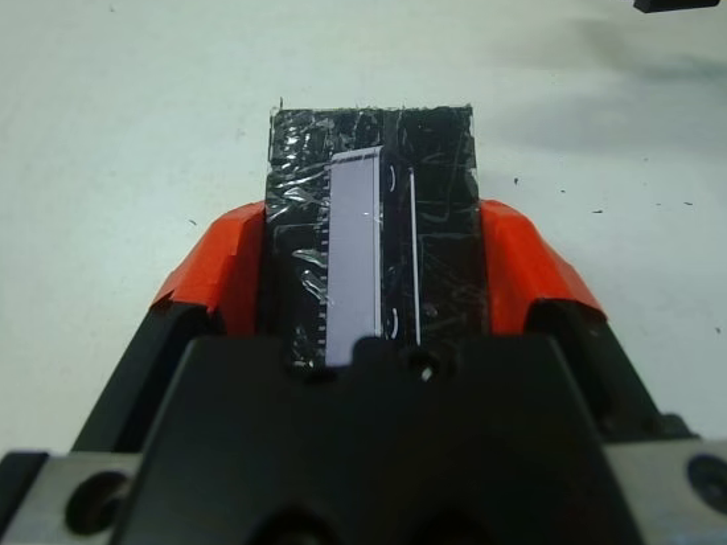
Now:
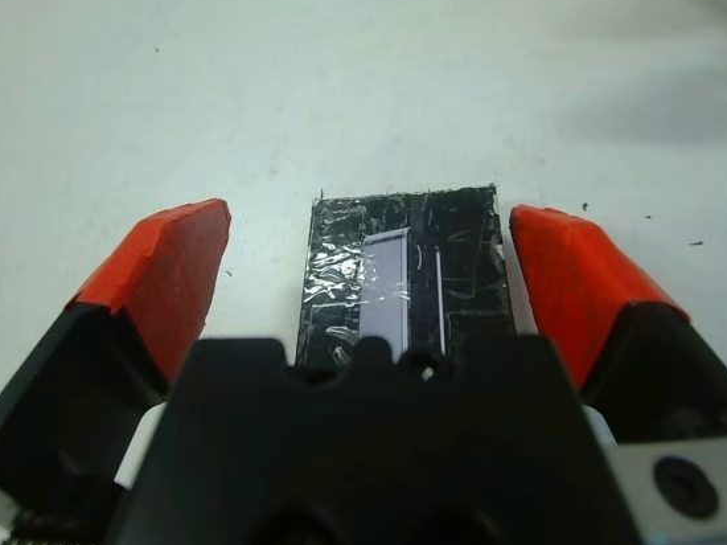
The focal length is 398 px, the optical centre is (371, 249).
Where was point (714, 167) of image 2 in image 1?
[607, 161]
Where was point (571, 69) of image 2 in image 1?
[502, 81]
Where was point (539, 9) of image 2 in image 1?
[477, 33]
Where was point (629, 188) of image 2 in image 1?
[548, 172]
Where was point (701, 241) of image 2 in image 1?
[601, 210]
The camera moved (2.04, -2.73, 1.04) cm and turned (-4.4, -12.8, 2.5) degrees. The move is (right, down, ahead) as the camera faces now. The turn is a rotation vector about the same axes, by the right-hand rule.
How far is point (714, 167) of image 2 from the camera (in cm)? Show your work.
Match in image 1: (607, 161)
Lens distortion: small
Corrected for the turn = (607, 161) rotated by (4.4, 12.8, -2.5) degrees = (750, 94)
Parallax in y = 94 - 167 = -73 px
Pixels from centre = 94 - 249 = -155 px
Depth = (focal length * move down - pixels from centre * move ahead) / parallax = (398 * (-2.73) - (-155) * 1.04) / (-73) = (-1086.54 - (-161.2)) / (-73) = -925.34 / (-73) = 12.7 cm
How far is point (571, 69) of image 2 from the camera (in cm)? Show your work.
Match in image 1: (502, 81)
Lens distortion: small
Corrected for the turn = (502, 81) rotated by (4.4, 12.8, -2.5) degrees = (608, 14)
Parallax in y = 14 - 69 = -55 px
Pixels from centre = 14 - 249 = -235 px
Depth = (focal length * move down - pixels from centre * move ahead) / parallax = (398 * (-2.73) - (-235) * 1.04) / (-55) = (-1086.54 - (-244.4)) / (-55) = -842.14 / (-55) = 15.3 cm
